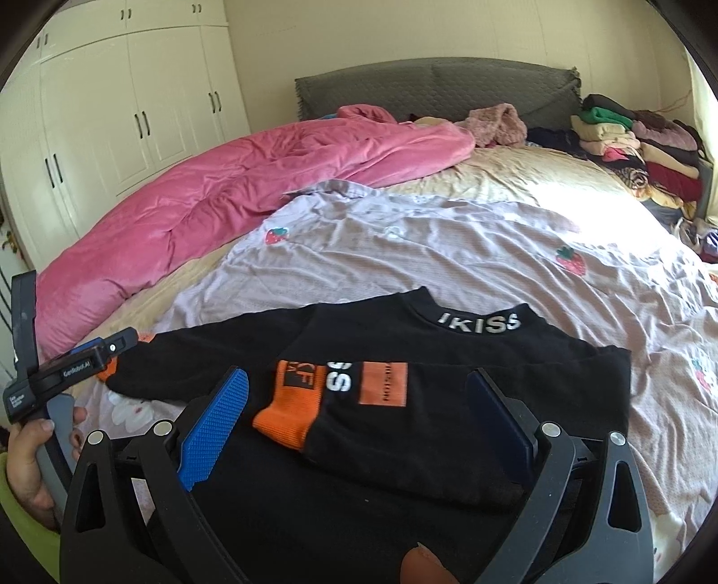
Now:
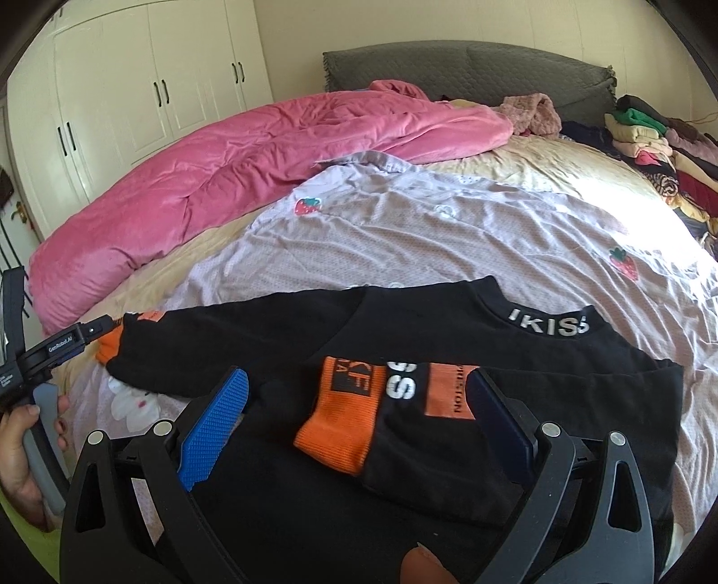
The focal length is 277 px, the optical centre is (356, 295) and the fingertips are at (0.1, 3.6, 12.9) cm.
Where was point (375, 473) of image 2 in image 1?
[314, 448]
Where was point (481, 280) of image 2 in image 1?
[414, 290]
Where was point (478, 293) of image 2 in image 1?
[409, 302]
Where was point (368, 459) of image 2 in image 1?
[308, 436]
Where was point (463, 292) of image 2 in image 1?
[396, 302]
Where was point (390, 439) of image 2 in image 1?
[330, 423]
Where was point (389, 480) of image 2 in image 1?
[326, 454]
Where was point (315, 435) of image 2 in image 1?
[269, 419]
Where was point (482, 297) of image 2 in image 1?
[413, 305]
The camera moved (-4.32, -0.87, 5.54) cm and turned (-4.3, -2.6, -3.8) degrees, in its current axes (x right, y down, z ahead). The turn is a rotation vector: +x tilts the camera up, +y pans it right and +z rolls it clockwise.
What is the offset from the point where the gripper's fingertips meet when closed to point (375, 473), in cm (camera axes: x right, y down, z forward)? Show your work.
In image 1: (314, 448)
Lens distortion: too large to triangulate
Depth by eye: about 14.7 cm
Right of the camera: about 1.2 cm
Down from the camera: about 11.1 cm
From the fingertips = (right, down, depth) - fingertips = (1.2, 11.1, 14.7) - (0.1, 3.6, 12.9) = (1.1, 7.5, 1.8) cm
If I closed now, would that point be between the fingertips? no
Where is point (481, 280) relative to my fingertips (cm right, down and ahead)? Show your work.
In image 1: (414, 290)
Lens distortion: too large to triangulate
Depth by eye: about 25.9 cm
Right of the camera: about 12.6 cm
Down from the camera: about -1.5 cm
From the fingertips = (right, down, depth) - fingertips = (12.6, -1.5, 25.9) - (0.1, 3.6, 12.9) = (12.5, -5.1, 13.0) cm
If I closed now, would that point be between the fingertips? no
